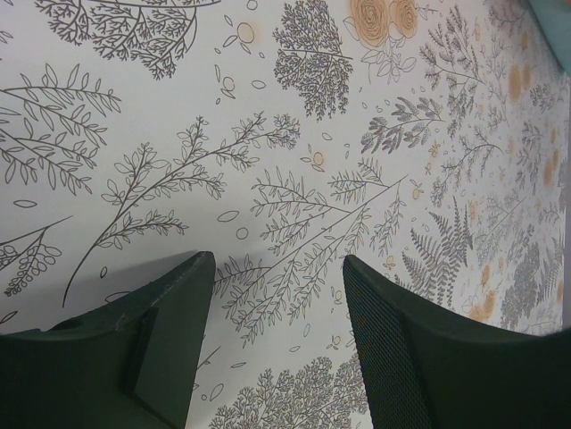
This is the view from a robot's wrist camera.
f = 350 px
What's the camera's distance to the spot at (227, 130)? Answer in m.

approximately 0.154 meters

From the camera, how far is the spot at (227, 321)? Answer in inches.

approximately 6.4 inches

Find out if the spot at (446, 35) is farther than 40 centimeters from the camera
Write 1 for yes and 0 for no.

0

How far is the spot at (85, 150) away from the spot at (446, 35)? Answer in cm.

approximately 27.8 centimeters

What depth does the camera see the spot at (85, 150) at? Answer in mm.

approximately 119 millimeters

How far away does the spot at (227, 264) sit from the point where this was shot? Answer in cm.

approximately 16.0 centimeters

